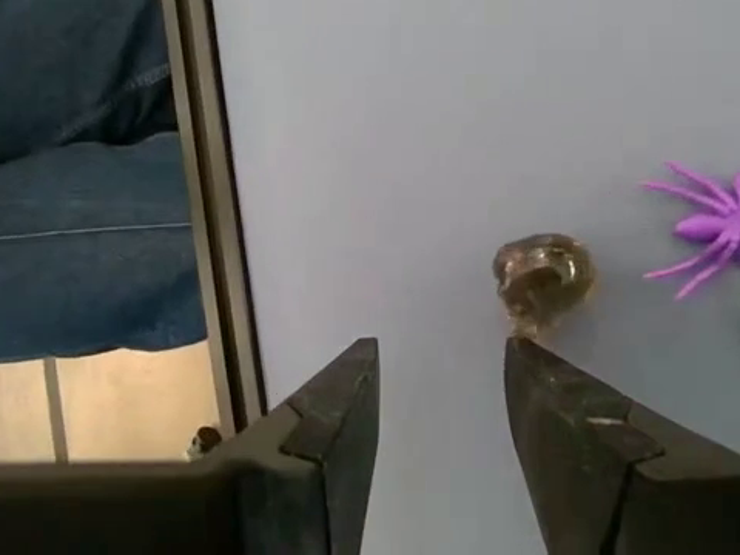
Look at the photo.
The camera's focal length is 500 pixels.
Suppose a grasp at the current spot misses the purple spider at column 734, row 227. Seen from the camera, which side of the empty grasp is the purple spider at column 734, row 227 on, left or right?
right
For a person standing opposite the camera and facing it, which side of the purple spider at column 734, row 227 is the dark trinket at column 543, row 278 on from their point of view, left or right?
right
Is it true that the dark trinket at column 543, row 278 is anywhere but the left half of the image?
yes
